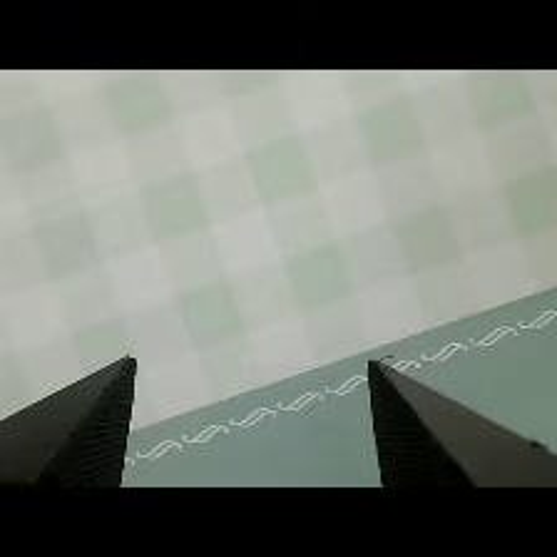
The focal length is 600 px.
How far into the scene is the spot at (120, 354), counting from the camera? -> 41.0 cm
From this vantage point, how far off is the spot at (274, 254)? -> 40.7 cm
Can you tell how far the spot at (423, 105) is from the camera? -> 40.4 cm
